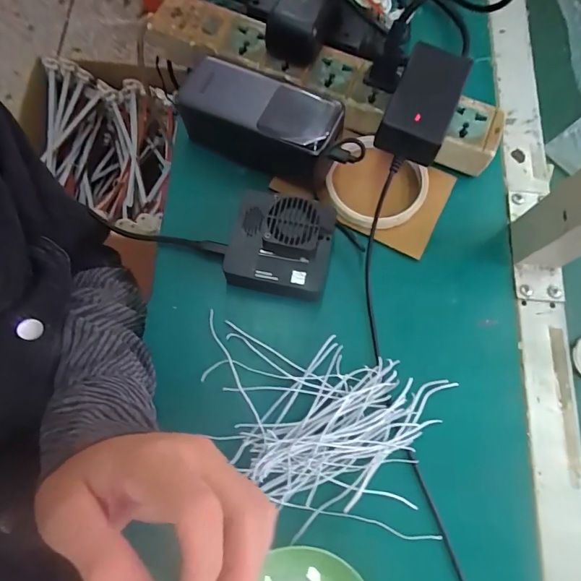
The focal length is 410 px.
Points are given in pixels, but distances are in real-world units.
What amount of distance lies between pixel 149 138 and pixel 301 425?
1003 mm

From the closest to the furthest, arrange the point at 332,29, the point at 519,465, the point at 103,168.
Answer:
the point at 519,465 < the point at 332,29 < the point at 103,168

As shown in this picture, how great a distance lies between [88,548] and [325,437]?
165mm

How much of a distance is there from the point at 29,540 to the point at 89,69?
1.04 meters

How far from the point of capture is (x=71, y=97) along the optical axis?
100.1cm

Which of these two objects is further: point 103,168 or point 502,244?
point 103,168

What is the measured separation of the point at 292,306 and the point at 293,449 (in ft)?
0.38

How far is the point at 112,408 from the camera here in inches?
9.77

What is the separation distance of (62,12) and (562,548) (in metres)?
1.83

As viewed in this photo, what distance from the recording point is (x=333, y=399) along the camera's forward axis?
308mm

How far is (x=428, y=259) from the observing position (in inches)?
13.67

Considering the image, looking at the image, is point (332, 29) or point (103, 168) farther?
point (103, 168)

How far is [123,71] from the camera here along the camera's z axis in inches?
38.68

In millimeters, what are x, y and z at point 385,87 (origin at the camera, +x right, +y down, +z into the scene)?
(80, -172, 350)

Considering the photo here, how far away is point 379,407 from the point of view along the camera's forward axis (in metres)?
0.30

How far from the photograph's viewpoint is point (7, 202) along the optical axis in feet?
0.79

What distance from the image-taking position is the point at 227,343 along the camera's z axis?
0.32 m

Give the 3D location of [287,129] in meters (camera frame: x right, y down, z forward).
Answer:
(-0.002, -0.121, 0.311)

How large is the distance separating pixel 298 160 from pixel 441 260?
145 mm

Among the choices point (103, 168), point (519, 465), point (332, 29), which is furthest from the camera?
point (103, 168)

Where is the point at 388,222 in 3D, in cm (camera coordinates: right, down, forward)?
(8.2, -5.7, 34.7)

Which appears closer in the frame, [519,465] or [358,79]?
[519,465]

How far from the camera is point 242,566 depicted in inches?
7.10
